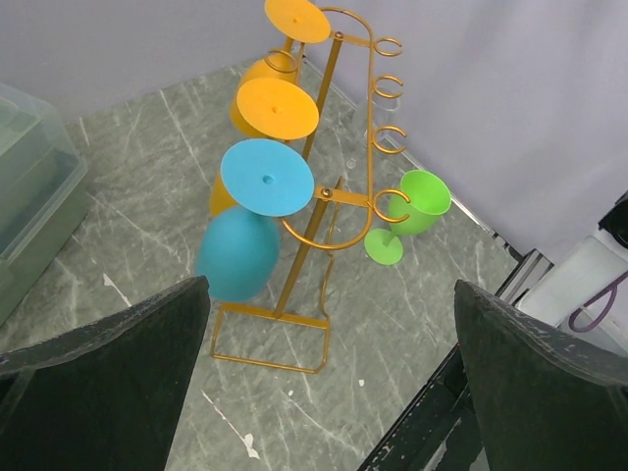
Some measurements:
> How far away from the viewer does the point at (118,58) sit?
0.72 meters.
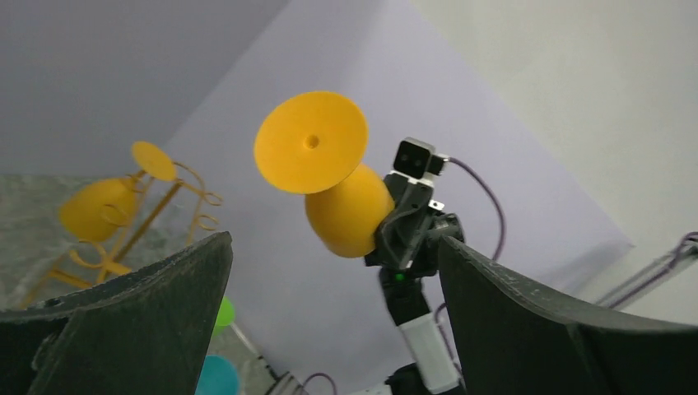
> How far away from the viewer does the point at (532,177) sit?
0.84 meters.
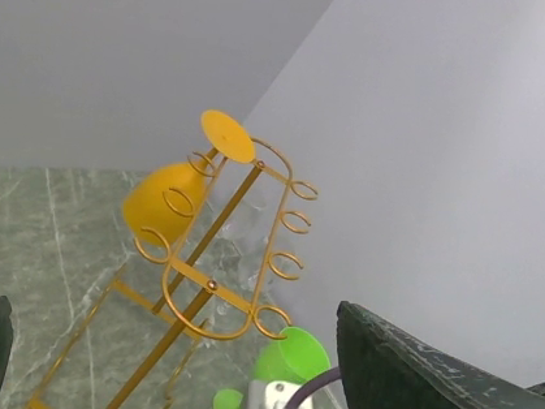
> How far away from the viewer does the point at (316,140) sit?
1.05 meters.
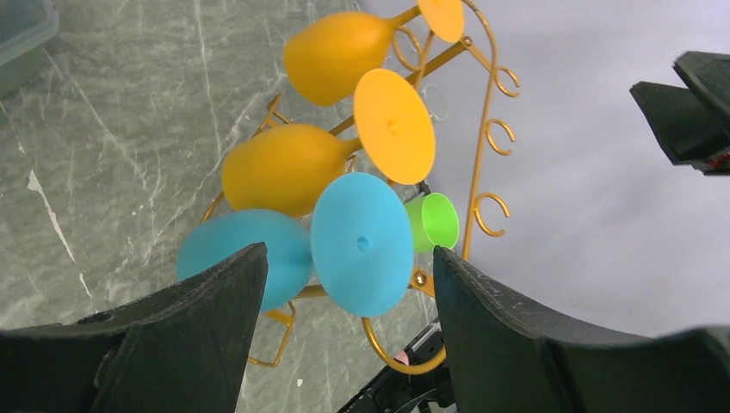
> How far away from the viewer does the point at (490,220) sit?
0.78 meters.
